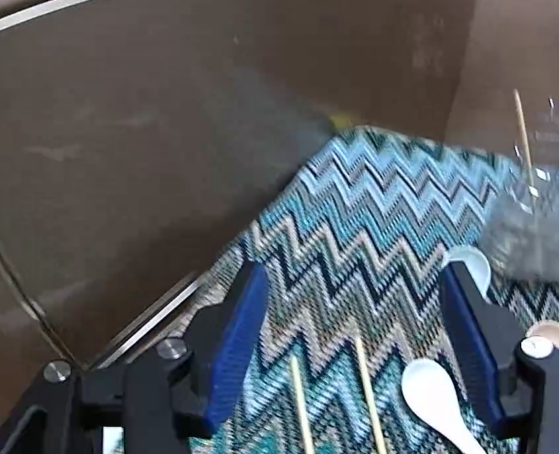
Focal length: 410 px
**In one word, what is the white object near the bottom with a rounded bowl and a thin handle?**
Spoon

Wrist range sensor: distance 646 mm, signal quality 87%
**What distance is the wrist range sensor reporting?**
The wrist range sensor is reporting a distance of 646 mm.

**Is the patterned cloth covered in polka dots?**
No, the cloth has a zigzag pattern.

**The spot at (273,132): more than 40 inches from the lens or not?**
No.

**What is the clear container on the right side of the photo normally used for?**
Holding things

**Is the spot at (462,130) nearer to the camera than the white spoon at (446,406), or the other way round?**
The white spoon at (446,406).

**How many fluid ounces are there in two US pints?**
There are 32 US fluid ounces in two US pints.

